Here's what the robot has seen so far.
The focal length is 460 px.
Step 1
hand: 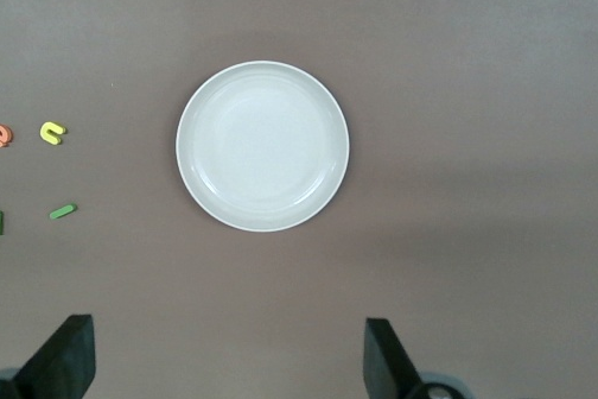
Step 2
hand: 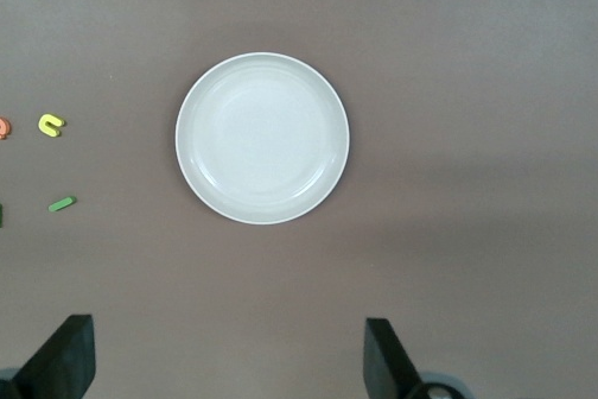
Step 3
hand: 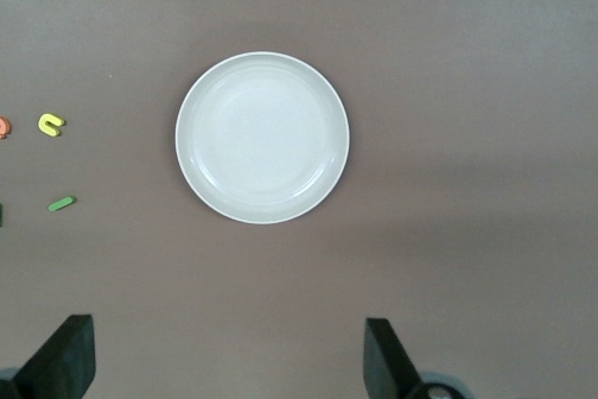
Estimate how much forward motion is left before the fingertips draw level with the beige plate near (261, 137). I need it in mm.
approx. 387 millimetres
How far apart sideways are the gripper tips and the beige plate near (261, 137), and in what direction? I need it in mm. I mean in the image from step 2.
right: 12 millimetres
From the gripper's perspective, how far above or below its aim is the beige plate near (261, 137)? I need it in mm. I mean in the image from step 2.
up: 43 millimetres
